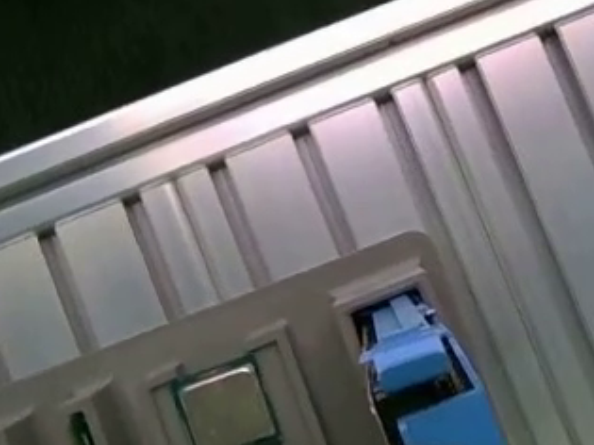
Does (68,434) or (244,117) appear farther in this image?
(244,117)

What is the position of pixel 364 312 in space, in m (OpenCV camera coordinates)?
(0.027, 0.034, 0.289)

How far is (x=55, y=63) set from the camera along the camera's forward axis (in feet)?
3.785

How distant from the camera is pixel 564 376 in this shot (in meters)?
0.318

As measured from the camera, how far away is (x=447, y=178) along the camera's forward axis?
32.2 centimetres

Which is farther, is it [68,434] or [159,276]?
[159,276]

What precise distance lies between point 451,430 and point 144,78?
3.409 feet

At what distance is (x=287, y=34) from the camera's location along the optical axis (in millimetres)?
1119

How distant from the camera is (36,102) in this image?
3.789 ft

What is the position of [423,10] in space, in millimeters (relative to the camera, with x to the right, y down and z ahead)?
(56, -94, 322)

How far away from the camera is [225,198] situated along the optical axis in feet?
1.096

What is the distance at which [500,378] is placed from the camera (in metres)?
0.321

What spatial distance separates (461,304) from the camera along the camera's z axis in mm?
323

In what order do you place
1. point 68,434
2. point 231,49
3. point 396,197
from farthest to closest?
point 231,49 > point 396,197 > point 68,434

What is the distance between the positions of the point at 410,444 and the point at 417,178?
0.573ft

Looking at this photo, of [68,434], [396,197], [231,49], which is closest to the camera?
[68,434]

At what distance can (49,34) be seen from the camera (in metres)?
1.156

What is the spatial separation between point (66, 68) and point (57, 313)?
89.2 cm

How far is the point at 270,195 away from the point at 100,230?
75 millimetres

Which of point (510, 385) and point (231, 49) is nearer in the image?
point (510, 385)

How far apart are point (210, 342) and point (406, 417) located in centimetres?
16.5

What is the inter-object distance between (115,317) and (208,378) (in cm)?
5.2

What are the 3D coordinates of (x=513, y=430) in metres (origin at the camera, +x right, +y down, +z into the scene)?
(0.094, 0.090, 0.321)
